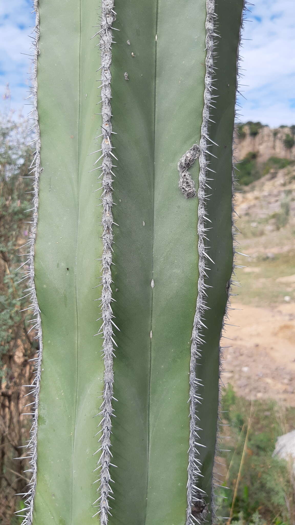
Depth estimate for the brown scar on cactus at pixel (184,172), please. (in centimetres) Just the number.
43
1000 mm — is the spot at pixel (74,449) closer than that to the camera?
Yes
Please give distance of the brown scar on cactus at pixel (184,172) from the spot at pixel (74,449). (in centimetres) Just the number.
26
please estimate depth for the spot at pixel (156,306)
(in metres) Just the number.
0.44
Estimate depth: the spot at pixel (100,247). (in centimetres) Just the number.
43
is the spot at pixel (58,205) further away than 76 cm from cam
No
